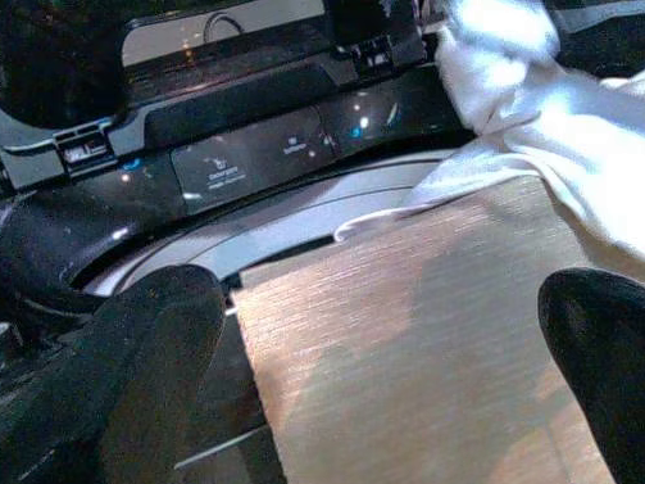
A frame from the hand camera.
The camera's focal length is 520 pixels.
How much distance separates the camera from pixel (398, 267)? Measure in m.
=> approximately 0.210 m
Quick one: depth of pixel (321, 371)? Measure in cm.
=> approximately 20.4 cm
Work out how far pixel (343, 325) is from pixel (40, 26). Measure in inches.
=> approximately 18.2 in
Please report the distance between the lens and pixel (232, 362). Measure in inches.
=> approximately 7.7 in
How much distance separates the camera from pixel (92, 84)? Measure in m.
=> approximately 0.531 m
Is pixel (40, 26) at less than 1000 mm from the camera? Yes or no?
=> yes
